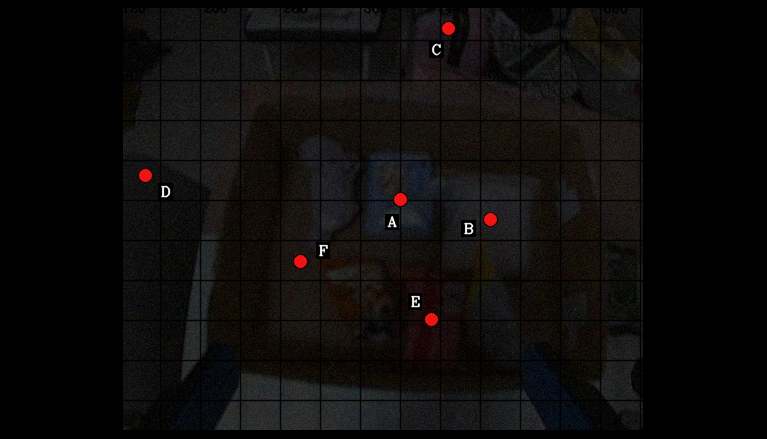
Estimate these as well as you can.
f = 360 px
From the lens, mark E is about 32.2 cm away.
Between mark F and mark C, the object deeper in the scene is mark C.
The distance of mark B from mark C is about 77.2 cm.
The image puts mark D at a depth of 37.7 cm.
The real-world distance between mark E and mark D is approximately 38.3 cm.
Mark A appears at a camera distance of 37.8 cm.
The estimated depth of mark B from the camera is 33.9 cm.
